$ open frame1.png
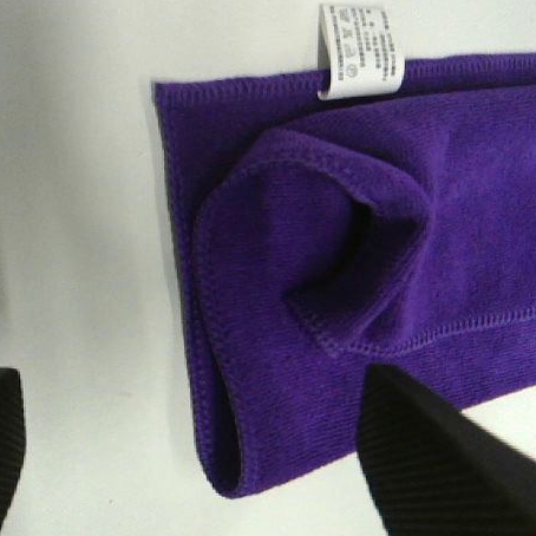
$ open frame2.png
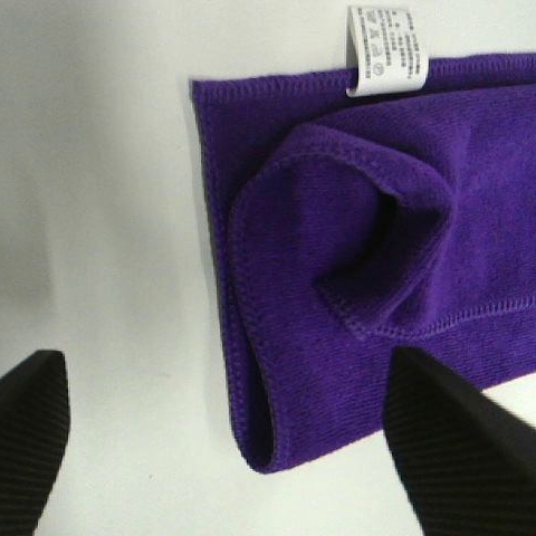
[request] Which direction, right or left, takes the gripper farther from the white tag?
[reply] Left.
